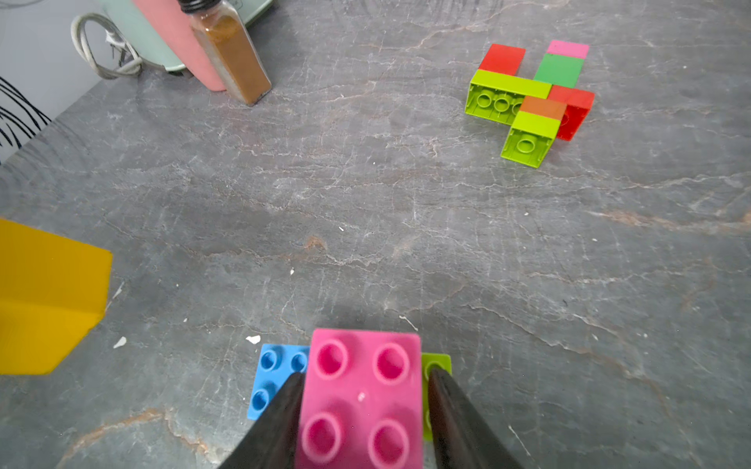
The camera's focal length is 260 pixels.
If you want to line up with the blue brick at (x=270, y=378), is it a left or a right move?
Left

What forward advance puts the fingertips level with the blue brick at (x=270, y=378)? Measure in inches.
0.8 in

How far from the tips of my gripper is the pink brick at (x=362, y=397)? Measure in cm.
2.9 cm

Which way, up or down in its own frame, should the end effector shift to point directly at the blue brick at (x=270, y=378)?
Down

